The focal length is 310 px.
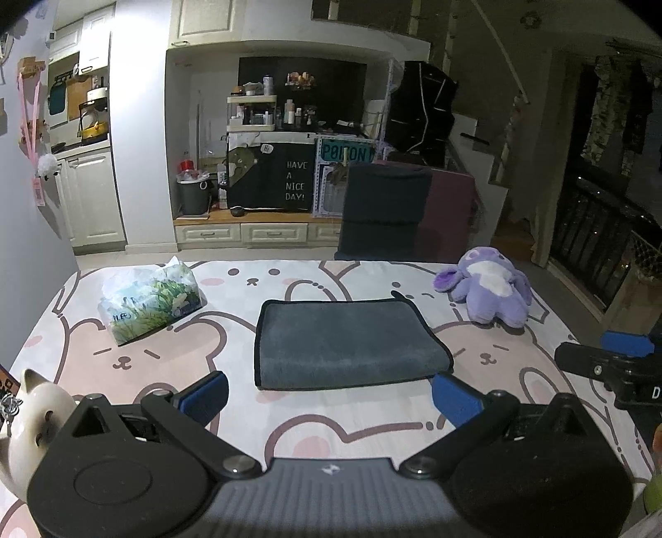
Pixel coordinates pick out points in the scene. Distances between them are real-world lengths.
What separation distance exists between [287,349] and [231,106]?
200.2cm

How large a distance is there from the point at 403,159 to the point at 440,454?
2.152 metres

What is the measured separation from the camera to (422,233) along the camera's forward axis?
204.0 cm

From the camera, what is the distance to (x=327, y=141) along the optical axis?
1.861 metres

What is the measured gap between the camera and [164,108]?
1494 millimetres

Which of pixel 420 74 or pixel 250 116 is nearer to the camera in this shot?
pixel 420 74

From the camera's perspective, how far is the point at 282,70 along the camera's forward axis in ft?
5.907

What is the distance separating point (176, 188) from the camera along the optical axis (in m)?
1.944

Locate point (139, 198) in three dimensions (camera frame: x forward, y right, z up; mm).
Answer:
(1837, -1376, 745)

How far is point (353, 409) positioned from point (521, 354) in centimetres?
36.4

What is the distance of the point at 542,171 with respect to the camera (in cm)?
230.3

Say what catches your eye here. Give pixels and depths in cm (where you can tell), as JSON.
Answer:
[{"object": "dark grey towel", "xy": [348, 343], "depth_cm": 49.3}, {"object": "purple plush toy", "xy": [492, 289], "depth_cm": 56.6}, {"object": "tissue pack", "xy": [151, 299], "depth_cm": 44.8}, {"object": "white cat figurine", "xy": [29, 421]}, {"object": "dark chair", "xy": [384, 211], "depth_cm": 129.8}, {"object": "bunny-print cloth", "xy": [331, 418], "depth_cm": 39.1}]

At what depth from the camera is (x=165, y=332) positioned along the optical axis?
47.8 centimetres

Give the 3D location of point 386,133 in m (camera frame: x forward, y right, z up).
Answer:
(1.800, 0.375, 1.105)

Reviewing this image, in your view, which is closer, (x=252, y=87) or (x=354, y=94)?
(x=252, y=87)

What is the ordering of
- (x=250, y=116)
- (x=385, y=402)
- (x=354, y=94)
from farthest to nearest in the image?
(x=354, y=94) > (x=250, y=116) > (x=385, y=402)

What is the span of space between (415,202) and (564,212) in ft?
7.326

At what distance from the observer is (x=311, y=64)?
1.801 metres
